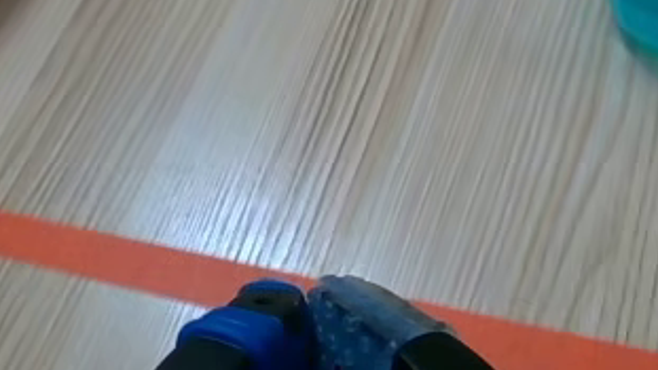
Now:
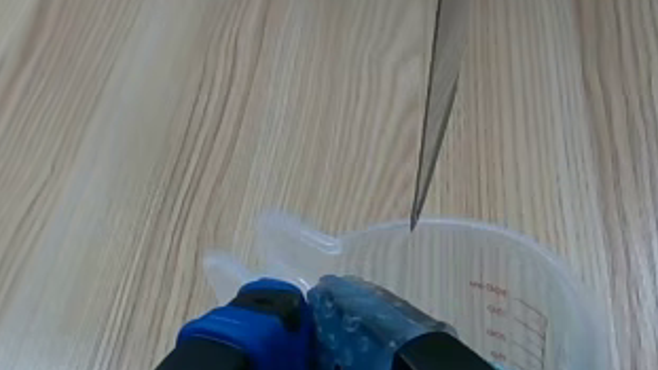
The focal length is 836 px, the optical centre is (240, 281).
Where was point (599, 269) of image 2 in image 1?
out of view
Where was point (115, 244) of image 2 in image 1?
out of view
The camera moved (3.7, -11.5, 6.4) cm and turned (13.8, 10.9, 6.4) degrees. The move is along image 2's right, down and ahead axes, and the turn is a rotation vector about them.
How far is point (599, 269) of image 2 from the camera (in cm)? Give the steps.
In image 1: out of view, so can't triangulate
Depth by eye ≈ 32.7 cm
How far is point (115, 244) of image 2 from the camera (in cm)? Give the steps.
In image 1: out of view, so can't triangulate
Depth by eye ≈ 39.1 cm
